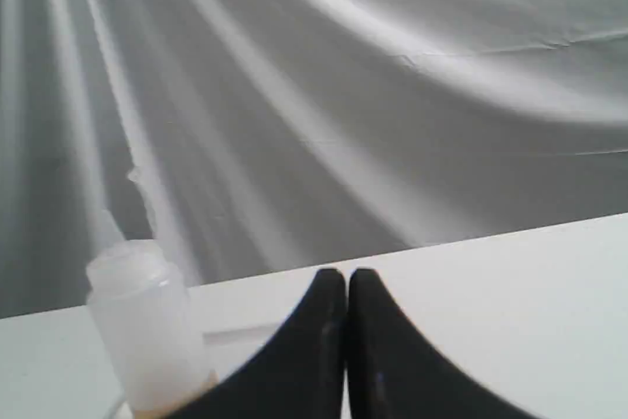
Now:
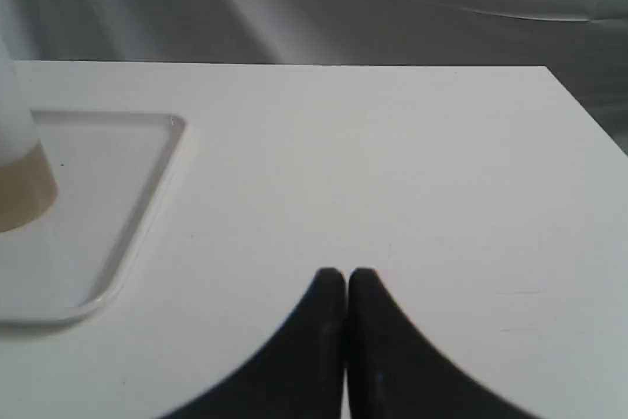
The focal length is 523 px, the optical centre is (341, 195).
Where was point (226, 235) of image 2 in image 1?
out of view
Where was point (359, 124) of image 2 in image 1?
[495, 299]
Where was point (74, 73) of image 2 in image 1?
[233, 292]
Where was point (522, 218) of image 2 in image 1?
out of view
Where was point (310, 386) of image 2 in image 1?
on the gripper
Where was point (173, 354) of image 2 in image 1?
out of view
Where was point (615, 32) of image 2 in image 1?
out of view
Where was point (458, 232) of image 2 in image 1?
out of view
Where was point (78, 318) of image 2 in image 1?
out of view
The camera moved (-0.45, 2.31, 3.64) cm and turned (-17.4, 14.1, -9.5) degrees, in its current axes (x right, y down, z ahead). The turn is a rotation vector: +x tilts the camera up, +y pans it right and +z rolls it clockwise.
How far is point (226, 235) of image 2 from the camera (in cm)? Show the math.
Match in image 1: out of view, so can't triangulate
Estimated depth ≈ 38.6 cm
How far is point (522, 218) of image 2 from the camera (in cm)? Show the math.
Match in image 1: out of view, so can't triangulate
Estimated depth ≈ 42.9 cm
